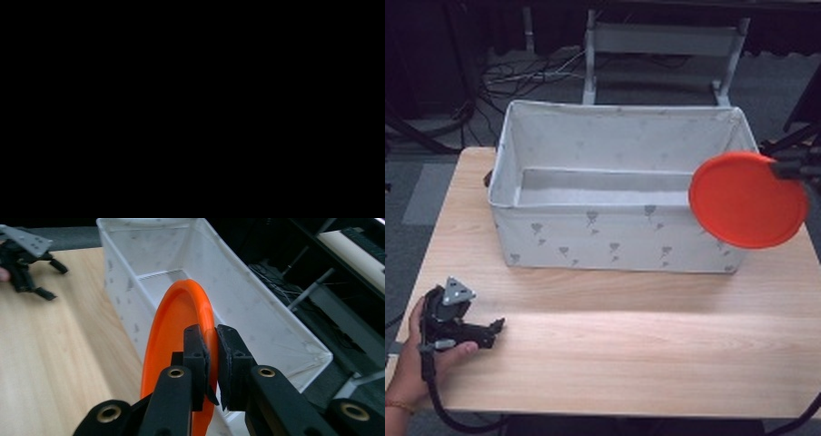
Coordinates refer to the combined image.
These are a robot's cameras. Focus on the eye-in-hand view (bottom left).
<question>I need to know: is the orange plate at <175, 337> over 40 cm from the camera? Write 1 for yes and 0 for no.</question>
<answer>0</answer>
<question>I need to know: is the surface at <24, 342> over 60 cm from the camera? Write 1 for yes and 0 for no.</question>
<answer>0</answer>
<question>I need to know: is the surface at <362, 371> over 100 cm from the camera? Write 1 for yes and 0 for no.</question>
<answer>1</answer>
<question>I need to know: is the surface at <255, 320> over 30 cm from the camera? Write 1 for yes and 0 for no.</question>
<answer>1</answer>
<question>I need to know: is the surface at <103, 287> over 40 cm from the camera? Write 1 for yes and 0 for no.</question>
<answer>1</answer>
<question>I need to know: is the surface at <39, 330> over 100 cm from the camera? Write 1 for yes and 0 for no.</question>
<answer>0</answer>
